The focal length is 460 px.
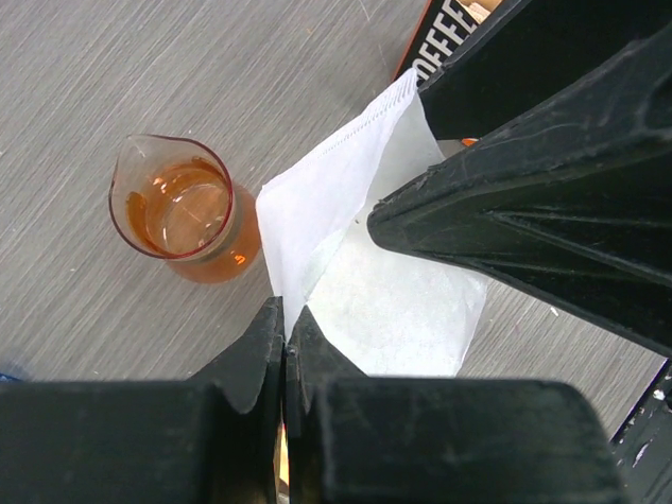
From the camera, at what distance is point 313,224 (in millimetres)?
131

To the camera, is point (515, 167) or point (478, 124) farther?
point (478, 124)

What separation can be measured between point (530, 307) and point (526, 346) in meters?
0.03

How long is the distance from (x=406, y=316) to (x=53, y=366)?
335 millimetres

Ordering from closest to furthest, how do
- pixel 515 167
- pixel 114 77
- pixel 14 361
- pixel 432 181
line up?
pixel 515 167 < pixel 432 181 < pixel 14 361 < pixel 114 77

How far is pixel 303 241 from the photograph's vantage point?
0.13 meters

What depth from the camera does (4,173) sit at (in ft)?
1.22

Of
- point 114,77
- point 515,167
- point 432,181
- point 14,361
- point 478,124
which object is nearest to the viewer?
point 515,167

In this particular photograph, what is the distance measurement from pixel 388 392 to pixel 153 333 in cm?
37.4

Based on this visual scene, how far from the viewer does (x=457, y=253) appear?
11.6 centimetres

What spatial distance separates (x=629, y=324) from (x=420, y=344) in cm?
7.1

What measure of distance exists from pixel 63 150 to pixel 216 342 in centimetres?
21.5

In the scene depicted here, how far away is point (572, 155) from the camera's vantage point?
70 millimetres

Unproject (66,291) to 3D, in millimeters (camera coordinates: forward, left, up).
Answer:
(366, 228, -33)

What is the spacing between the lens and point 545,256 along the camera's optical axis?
104 millimetres

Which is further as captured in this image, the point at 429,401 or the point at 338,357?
the point at 338,357

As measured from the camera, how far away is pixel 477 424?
0.109 feet

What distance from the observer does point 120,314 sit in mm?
368

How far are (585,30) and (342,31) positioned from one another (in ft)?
1.14

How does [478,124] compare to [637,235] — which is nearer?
[637,235]

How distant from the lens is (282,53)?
0.41 metres

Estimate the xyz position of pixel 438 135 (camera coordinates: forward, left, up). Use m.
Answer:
(0.141, -0.030, 0.035)

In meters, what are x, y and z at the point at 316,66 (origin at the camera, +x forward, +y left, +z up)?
(0.407, 0.018, 0.165)
